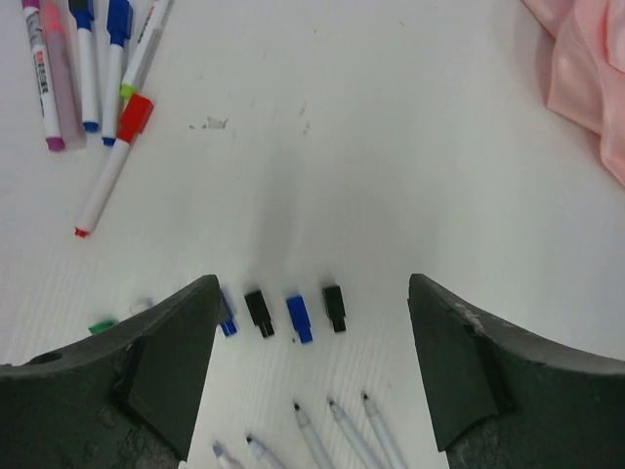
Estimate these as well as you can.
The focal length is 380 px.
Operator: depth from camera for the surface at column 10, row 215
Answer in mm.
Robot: about 253 mm
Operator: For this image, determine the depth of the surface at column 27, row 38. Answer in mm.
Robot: about 264 mm
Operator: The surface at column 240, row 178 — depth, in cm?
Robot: about 27.8 cm
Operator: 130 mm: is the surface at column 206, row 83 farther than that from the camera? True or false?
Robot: true
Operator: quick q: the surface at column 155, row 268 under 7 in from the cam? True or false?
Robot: false
